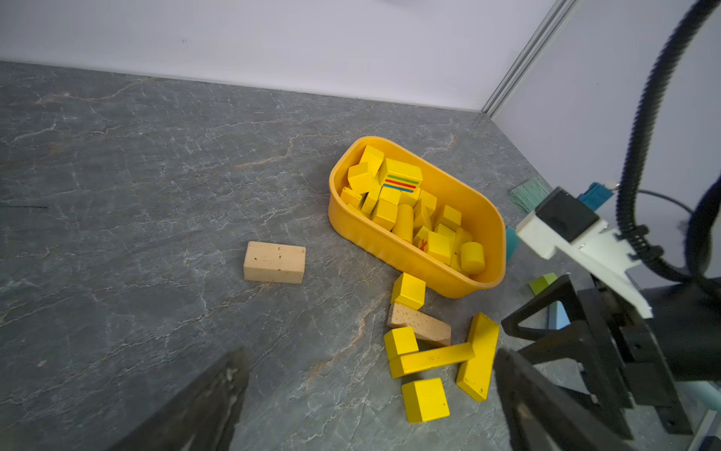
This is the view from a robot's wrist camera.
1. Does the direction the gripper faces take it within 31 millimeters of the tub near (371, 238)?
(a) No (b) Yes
(a)
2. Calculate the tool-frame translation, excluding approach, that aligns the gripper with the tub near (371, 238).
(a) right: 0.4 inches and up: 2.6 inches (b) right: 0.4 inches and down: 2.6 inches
(b)
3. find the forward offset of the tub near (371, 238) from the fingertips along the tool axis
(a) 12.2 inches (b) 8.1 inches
(b)
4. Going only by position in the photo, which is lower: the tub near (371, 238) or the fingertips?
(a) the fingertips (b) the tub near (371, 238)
(a)
